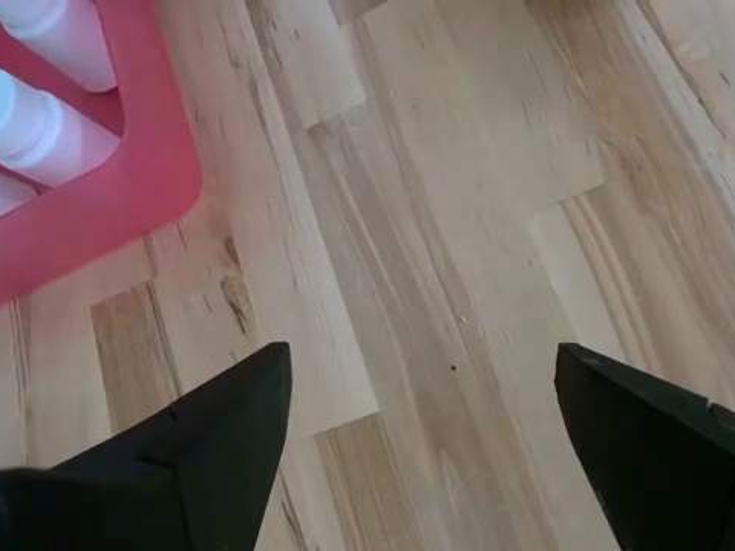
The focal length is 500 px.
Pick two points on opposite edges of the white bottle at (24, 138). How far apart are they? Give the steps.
Actual span ≈ 3.9 cm
Endpoints: (9, 167), (49, 93)
Span in pixels = √((49 − 9)² + (167 − 93)²) = 84 px
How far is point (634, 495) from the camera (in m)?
0.079
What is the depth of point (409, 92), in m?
0.244
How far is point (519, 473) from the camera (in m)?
0.195
